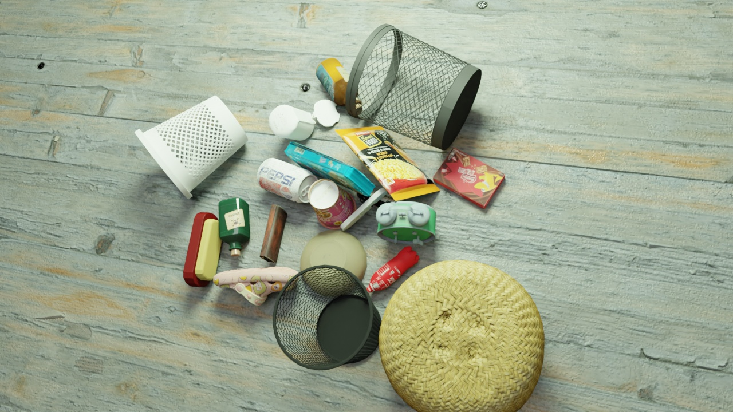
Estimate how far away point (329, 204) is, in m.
1.12
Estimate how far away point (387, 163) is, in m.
1.15
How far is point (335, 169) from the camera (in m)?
1.14
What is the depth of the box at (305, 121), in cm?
125.7
